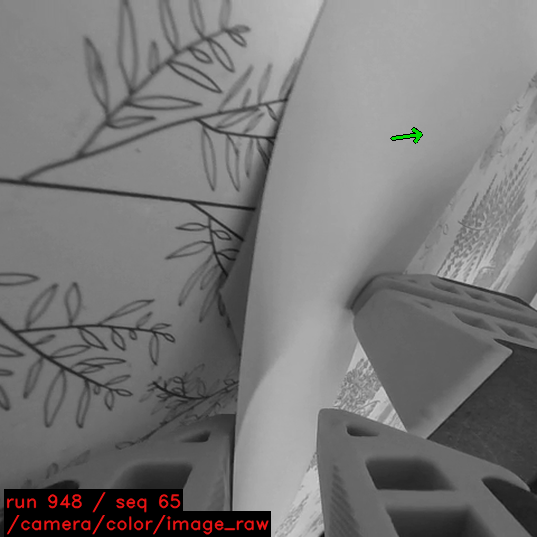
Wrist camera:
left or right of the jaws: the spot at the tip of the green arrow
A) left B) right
B
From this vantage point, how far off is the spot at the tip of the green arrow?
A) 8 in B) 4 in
B
